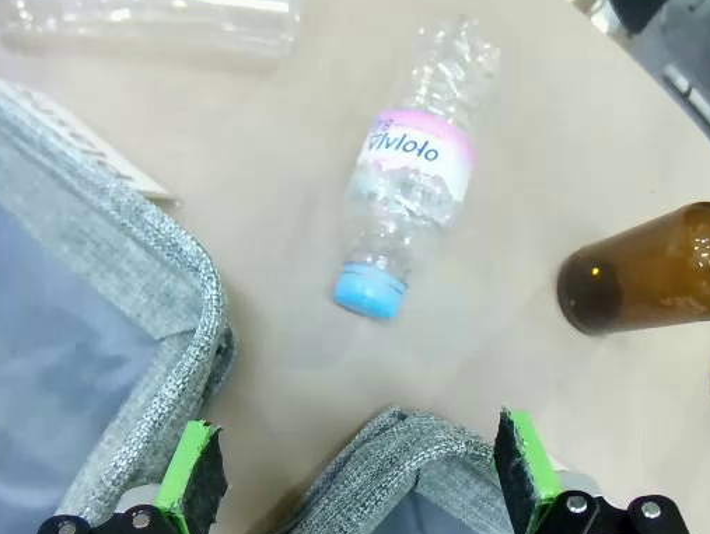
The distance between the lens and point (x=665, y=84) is 56.6 in.
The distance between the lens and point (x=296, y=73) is 11.2 in.
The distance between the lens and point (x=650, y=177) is 12.5 in.
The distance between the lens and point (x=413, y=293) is 10.7 in.
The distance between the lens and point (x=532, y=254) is 11.4 in.
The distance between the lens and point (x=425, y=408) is 10.4 in.
